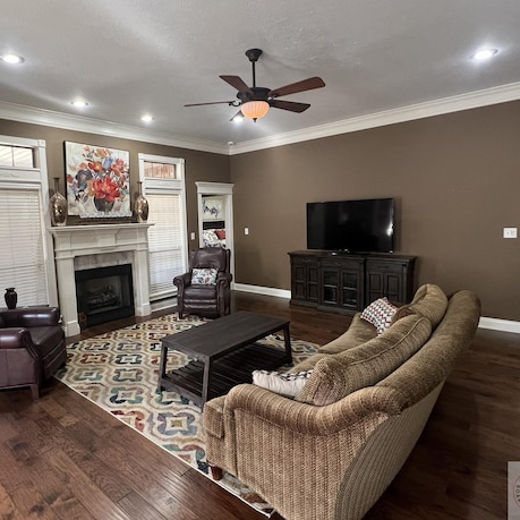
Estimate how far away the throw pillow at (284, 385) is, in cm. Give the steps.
Opposite edges: (251, 375), (309, 376)
Physical size ≈ 29.7 cm
Apparent size = sqrt((309 - 251)^2 + (376 - 375)^2) = 58 px
Focal length ≈ 340 px
Depth = focal length * physical size / apparent size = 340 * 29.7 / 58 = 174.1 cm
